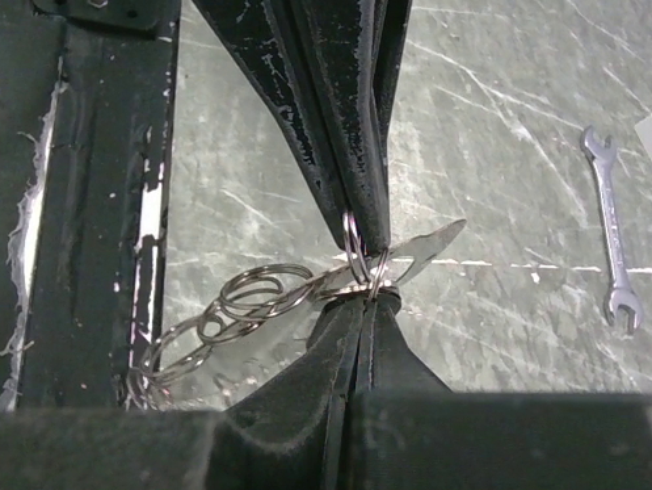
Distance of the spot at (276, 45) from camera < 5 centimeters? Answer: no
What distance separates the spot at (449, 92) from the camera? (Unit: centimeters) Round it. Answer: 44 centimeters
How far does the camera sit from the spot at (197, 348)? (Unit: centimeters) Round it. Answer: 32 centimeters
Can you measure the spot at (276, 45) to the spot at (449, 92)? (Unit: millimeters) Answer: 354 millimeters
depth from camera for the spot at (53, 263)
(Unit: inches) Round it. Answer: 13 inches
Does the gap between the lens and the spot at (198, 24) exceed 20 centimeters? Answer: yes
